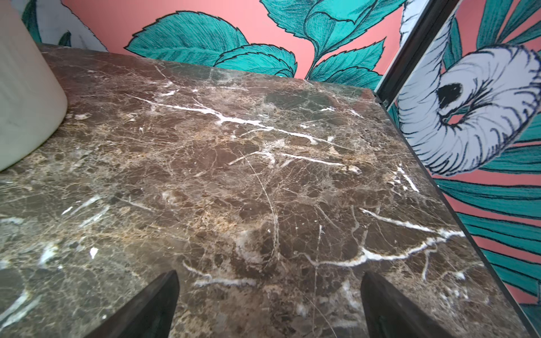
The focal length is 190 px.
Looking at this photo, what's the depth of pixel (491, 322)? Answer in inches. Approx. 6.2in.
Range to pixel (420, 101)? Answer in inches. Approx. 14.1in.
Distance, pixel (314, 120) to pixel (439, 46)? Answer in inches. Approx. 10.5in.
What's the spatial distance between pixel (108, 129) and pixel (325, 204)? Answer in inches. Approx. 10.5in.
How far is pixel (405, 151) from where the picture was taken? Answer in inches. Approx. 11.1in.
